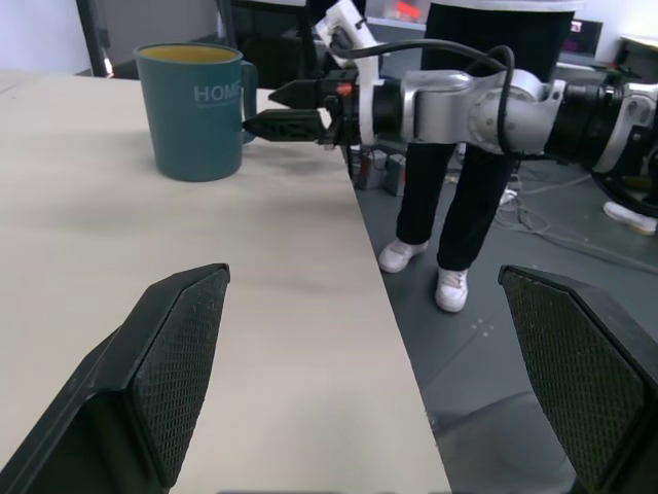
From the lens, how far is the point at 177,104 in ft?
1.037

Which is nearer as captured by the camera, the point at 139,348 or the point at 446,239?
the point at 139,348

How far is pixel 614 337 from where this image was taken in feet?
0.214

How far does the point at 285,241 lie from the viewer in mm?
291

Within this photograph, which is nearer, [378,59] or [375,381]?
[375,381]

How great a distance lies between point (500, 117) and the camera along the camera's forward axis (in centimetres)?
30.6

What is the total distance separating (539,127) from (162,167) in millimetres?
309

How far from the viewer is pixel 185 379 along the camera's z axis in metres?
0.074

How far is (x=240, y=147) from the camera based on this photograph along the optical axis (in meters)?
0.372

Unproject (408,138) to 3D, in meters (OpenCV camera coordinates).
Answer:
(0.068, -0.094, 0.349)

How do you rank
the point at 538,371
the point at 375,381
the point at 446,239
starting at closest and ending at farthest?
the point at 538,371
the point at 375,381
the point at 446,239

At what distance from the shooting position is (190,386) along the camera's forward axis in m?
0.077

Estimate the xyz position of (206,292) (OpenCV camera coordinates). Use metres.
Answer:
(-0.026, 0.009, 0.085)

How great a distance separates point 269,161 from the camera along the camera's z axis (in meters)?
0.405

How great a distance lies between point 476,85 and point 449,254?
3.960ft

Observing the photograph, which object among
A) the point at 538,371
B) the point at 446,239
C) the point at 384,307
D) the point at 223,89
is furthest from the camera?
the point at 446,239

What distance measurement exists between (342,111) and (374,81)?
1.40 inches

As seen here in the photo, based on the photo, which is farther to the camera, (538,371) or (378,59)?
(378,59)

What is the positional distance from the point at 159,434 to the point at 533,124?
32.6cm

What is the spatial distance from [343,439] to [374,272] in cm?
12.3

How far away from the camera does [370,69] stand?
1.094 feet

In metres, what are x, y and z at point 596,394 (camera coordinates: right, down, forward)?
(0.044, 0.024, 0.066)
